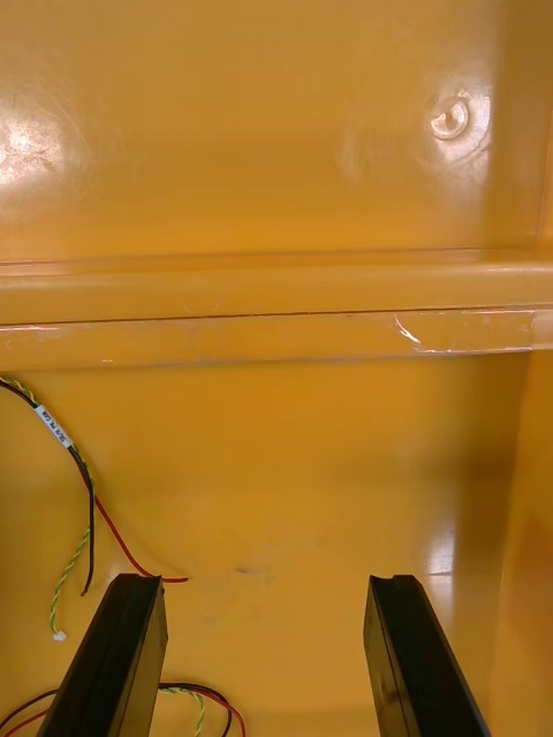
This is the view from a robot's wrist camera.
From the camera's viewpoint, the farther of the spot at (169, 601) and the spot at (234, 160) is the spot at (169, 601).
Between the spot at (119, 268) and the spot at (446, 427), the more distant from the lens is the spot at (446, 427).
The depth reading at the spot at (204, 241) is 20 cm.
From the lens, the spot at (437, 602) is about 26 cm away.
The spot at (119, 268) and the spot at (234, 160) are 7 cm apart.
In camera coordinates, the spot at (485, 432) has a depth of 23 cm.
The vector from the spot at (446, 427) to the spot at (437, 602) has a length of 11 cm.
